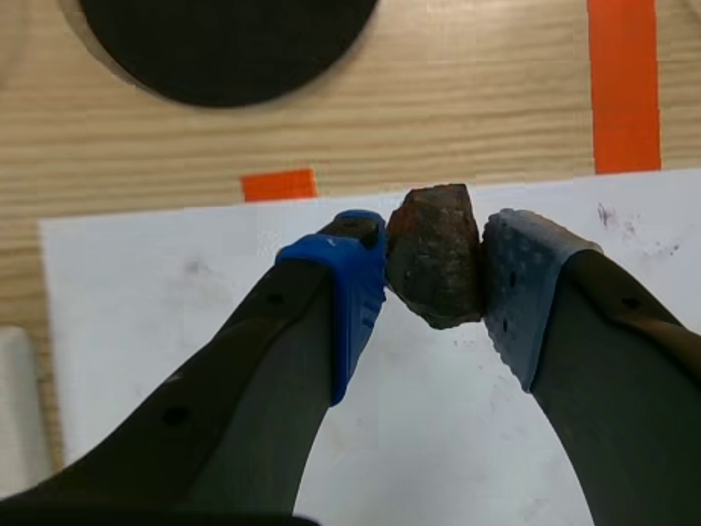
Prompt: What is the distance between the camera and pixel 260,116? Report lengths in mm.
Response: Depth: 168 mm.

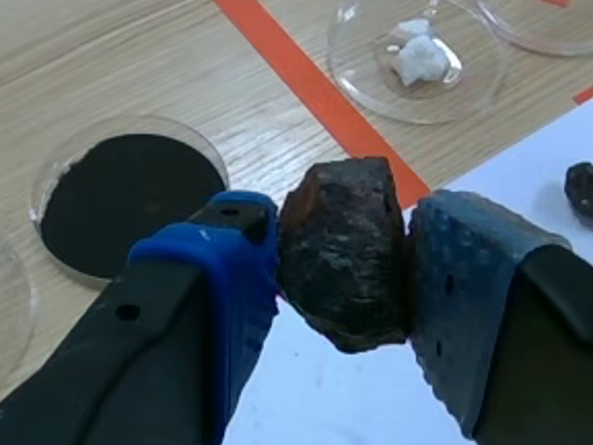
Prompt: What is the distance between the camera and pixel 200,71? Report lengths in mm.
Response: Depth: 413 mm.

